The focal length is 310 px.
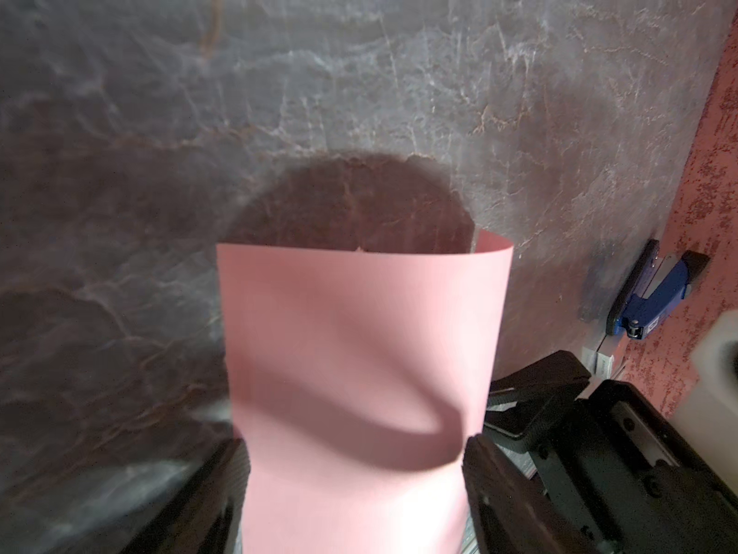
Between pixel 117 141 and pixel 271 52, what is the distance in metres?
0.039

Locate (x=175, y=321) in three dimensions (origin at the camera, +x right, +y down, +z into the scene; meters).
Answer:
(-0.048, 0.010, 0.075)

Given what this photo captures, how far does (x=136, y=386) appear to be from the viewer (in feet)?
0.238

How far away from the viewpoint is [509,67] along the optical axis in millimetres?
137

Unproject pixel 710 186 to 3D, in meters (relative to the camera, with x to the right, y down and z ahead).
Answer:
(0.496, -0.123, 0.472)

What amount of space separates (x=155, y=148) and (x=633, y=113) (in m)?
0.345

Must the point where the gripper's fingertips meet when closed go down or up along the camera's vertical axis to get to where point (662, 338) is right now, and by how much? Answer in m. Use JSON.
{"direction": "down", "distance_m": 0.045}

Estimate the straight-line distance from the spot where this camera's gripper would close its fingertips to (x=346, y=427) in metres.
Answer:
0.007

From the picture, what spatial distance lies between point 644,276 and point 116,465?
542 mm

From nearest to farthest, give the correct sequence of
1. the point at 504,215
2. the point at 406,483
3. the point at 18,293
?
the point at 18,293 → the point at 406,483 → the point at 504,215

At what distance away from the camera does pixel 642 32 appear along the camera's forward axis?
228 mm

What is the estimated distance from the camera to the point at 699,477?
0.452 feet

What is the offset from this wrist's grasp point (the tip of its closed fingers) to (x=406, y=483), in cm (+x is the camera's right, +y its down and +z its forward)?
(1.6, 1.4, 0.8)

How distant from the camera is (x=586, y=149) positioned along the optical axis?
21.8cm

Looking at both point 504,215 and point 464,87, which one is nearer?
point 464,87

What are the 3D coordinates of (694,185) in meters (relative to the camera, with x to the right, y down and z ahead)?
(0.486, -0.128, 0.484)

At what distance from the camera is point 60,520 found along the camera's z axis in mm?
69

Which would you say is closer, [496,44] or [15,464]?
[15,464]

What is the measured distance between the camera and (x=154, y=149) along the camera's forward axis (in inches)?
2.50

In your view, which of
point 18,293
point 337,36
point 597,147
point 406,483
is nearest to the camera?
point 18,293

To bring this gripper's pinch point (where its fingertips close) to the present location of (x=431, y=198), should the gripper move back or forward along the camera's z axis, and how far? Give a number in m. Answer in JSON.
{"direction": "forward", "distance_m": 0.030}

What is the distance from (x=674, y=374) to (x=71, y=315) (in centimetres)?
74.3

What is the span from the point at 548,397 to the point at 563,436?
0.035m

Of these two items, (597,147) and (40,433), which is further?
(597,147)

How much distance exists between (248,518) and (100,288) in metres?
0.085

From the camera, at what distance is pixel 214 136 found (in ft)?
0.230

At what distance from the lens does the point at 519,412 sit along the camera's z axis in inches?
7.42
